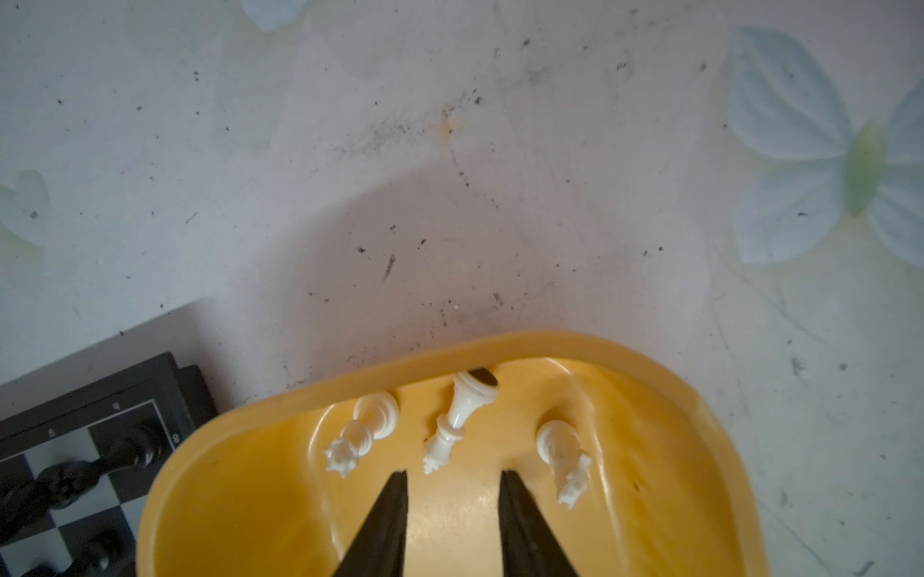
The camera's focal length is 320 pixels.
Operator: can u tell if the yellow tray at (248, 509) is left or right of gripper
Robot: left
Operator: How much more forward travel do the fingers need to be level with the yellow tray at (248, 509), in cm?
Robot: 1.3 cm
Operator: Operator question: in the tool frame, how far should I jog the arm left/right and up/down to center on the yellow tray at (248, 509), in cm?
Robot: left: 7.4 cm, down: 2.8 cm
